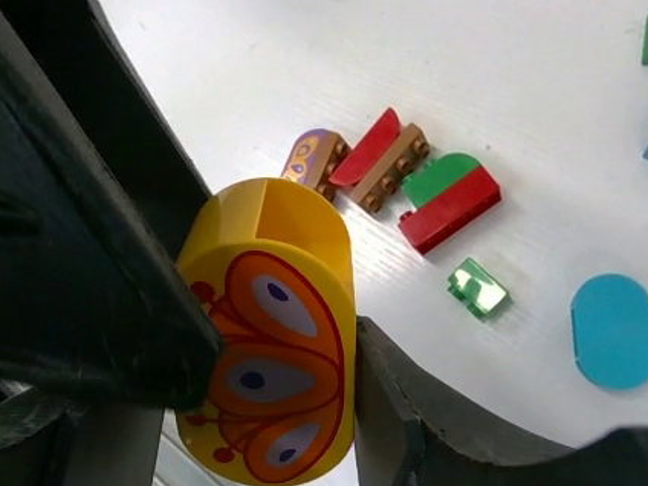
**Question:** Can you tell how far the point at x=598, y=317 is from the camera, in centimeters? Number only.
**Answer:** 33.9

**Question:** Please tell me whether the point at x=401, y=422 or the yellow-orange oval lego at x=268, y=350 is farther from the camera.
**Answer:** yellow-orange oval lego at x=268, y=350

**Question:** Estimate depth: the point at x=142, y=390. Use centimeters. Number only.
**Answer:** 8.9

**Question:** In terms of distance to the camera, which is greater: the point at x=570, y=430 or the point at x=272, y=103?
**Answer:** point at x=272, y=103

